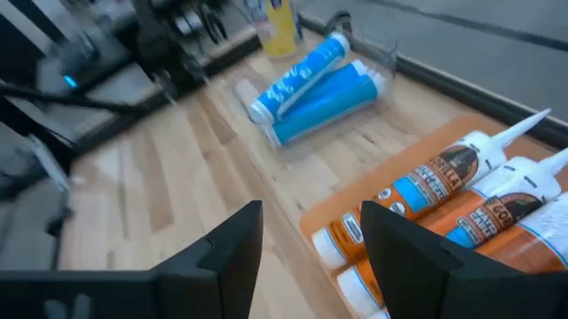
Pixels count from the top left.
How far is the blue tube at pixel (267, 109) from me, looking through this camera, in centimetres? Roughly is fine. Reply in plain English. The camera sees the blue tube at pixel (267, 109) at a depth of 46 cm.
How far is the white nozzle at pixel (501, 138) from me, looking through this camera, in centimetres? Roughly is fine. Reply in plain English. The camera sees the white nozzle at pixel (501, 138) at a depth of 30 cm.
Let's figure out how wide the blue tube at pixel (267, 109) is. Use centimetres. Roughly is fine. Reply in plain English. A gripper closing on the blue tube at pixel (267, 109) needs an opening of about 4 cm.
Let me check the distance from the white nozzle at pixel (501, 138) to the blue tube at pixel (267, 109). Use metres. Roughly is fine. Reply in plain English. The white nozzle at pixel (501, 138) and the blue tube at pixel (267, 109) sit about 0.31 m from each other.
